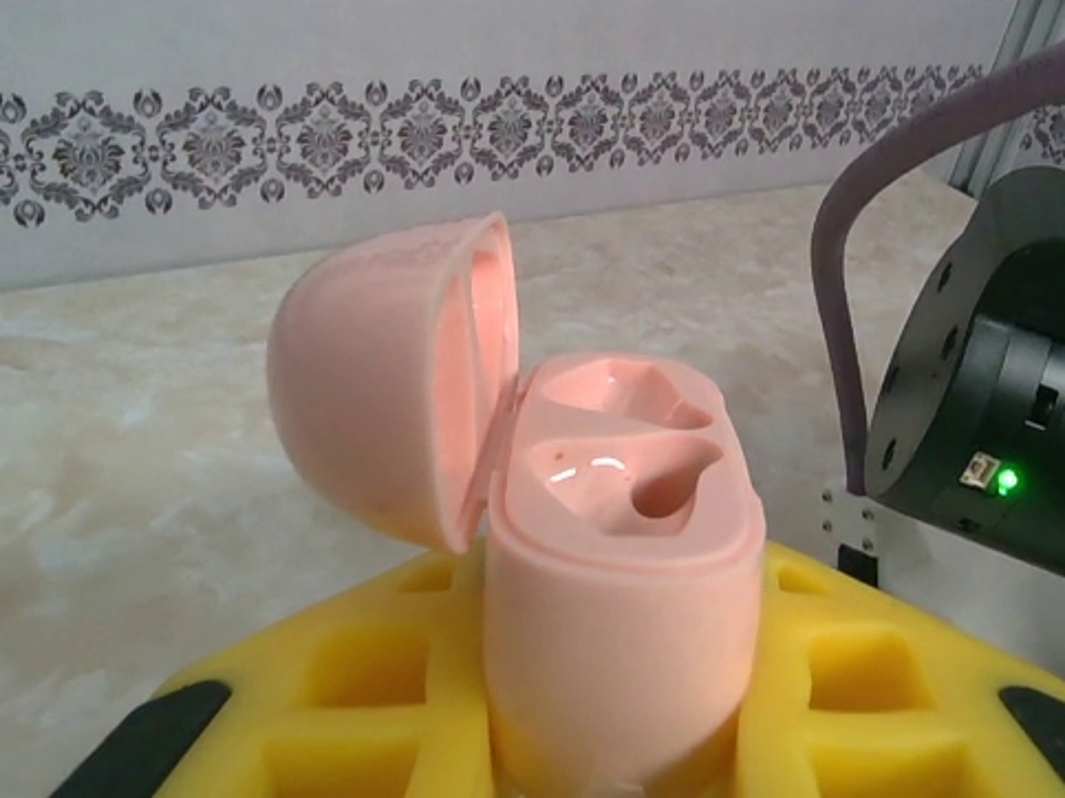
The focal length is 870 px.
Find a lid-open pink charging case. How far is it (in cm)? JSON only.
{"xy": [603, 466], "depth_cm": 7.4}
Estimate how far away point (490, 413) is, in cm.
8.0
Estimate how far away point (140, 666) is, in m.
0.285
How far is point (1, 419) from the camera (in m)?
0.369
